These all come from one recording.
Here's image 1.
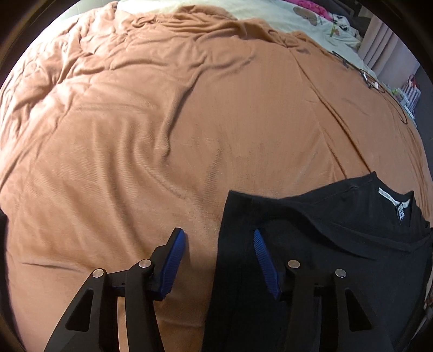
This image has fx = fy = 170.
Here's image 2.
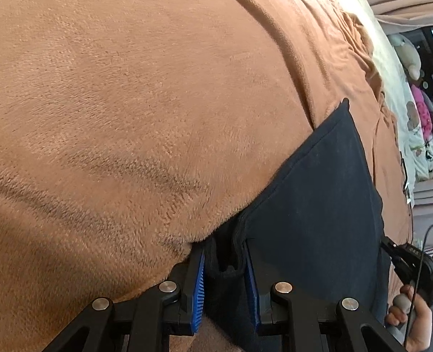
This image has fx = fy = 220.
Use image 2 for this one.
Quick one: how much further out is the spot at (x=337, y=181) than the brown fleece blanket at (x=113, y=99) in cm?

by 11.8 centimetres

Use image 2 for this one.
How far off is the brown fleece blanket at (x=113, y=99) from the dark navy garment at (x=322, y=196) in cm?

Close to 18.1 centimetres.

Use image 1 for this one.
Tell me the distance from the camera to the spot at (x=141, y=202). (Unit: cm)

About 12.3 centimetres.

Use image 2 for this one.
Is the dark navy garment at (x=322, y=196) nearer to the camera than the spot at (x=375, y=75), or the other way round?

It looks like the dark navy garment at (x=322, y=196) is nearer.

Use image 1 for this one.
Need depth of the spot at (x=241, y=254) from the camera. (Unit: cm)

Close to 11.3 centimetres.

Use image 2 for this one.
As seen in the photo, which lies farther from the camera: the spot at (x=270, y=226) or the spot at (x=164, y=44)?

The spot at (x=270, y=226), I'd say.

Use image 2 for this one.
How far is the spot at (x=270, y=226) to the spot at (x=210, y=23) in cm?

~15.7 centimetres

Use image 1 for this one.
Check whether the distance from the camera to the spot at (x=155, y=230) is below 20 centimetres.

yes

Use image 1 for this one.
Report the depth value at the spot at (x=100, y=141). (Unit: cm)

It's about 14.3 centimetres away.

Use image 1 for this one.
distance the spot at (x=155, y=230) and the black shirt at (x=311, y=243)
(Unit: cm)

Somewhere around 12.7 centimetres.

